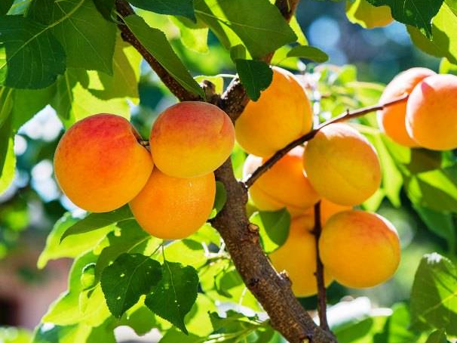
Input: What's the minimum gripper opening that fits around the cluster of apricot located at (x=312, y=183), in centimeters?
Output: It's about 7.2 centimeters across.
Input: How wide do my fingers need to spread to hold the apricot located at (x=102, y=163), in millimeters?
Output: Around 47 millimeters, I'd say.
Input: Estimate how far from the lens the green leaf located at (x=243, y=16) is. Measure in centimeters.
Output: Roughly 56.3 centimeters from the viewpoint.
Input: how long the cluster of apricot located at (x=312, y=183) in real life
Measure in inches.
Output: About 5.4 inches, I think.
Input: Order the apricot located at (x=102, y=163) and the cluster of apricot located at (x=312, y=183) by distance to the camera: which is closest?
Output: Going with the apricot.
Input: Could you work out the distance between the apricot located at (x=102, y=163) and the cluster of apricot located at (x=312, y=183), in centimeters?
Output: They're about 15.8 centimeters apart.
